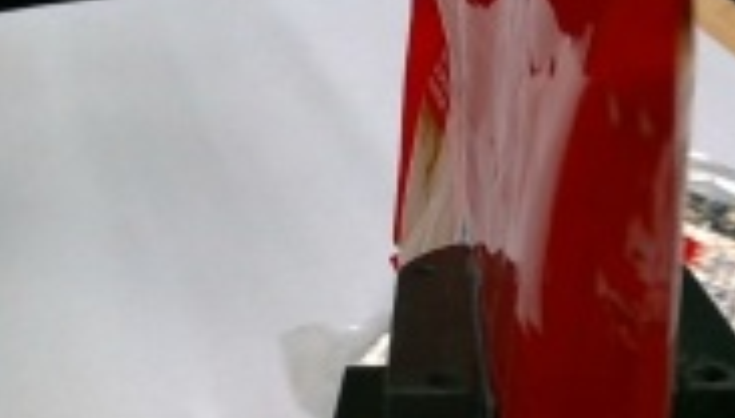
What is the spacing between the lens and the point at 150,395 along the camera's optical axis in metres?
0.35

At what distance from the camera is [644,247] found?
0.179ft

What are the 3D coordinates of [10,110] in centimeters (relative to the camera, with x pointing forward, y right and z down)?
(51.1, -19.6, -5.4)

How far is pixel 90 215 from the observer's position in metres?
0.44

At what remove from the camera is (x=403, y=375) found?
0.258ft

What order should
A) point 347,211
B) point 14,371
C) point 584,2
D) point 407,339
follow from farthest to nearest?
point 347,211 > point 14,371 > point 407,339 > point 584,2

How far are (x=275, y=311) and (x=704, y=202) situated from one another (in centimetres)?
21.0

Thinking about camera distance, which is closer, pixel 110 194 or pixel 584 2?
pixel 584 2

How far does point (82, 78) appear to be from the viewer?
53.3cm

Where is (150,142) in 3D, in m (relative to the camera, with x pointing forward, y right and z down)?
(0.484, -0.114, -0.035)

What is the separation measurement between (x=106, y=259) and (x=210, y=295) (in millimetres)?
57

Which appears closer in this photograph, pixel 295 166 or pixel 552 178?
pixel 552 178

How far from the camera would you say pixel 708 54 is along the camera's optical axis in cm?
54.6

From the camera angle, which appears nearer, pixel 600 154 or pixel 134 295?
pixel 600 154

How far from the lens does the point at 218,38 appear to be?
1.858ft

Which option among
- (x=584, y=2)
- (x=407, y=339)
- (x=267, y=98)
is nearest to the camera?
(x=584, y=2)

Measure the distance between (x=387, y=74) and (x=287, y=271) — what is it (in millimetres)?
173

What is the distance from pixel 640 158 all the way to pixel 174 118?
46.7cm

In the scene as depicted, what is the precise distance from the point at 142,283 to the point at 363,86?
7.34 inches

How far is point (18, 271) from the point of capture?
41.2 cm

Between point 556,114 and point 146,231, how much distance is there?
0.39 metres

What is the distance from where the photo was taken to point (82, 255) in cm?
41.8

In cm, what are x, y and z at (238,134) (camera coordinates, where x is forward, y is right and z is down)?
(48.8, -6.8, -4.0)
